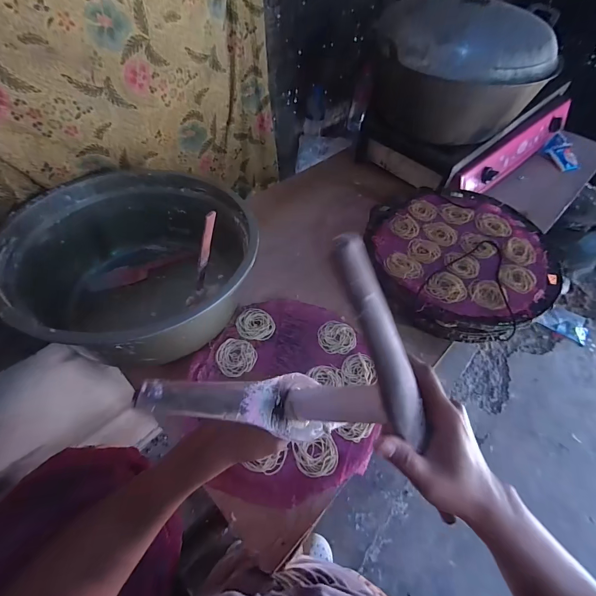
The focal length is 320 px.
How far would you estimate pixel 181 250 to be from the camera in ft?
2.603

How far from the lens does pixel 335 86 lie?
1.206 meters

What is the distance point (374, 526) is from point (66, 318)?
1291mm

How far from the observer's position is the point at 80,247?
66.3 cm

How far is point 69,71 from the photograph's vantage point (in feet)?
1.727

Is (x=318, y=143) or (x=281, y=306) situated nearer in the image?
(x=281, y=306)

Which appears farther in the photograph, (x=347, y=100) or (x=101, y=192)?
(x=347, y=100)

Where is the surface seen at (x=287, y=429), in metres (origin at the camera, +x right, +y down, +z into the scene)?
(-0.010, 0.122, 0.299)

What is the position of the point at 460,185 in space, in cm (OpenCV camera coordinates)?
(45.1, -31.2, 89.3)

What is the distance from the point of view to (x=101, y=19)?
0.517 meters

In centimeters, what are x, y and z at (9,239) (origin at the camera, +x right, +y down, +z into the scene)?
(-47.9, -9.7, 53.5)

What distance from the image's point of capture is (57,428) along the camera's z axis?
3.204 feet

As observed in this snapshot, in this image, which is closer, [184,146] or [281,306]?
[281,306]

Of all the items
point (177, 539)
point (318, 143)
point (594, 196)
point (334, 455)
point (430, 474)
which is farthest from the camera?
point (594, 196)

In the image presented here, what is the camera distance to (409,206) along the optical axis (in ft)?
2.613

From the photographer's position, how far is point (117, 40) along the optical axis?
0.550m

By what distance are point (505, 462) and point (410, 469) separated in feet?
5.284

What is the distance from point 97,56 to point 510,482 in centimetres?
198.4

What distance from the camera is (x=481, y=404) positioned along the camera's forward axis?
1603 millimetres

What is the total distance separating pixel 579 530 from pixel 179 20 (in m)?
2.098

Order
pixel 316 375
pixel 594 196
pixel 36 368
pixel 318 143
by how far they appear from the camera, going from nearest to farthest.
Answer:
pixel 316 375, pixel 36 368, pixel 318 143, pixel 594 196

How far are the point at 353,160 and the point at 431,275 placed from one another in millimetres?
595

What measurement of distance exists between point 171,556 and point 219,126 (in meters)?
1.012
